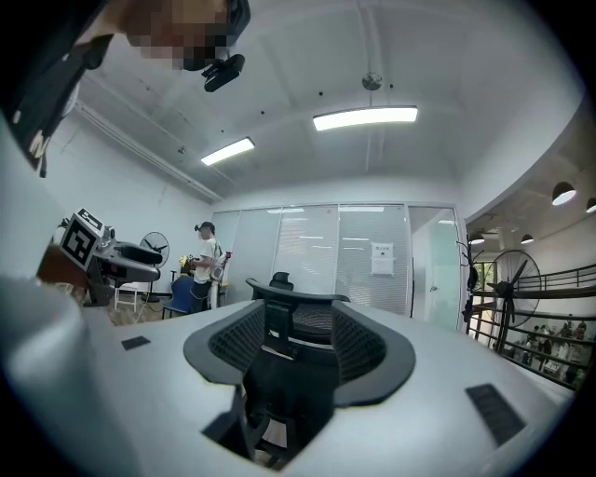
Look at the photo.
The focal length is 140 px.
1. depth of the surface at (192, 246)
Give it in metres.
2.860 m
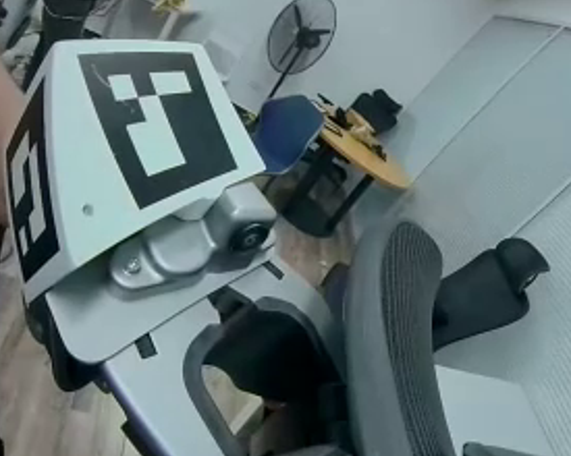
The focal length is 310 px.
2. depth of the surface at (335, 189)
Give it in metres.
3.190 m
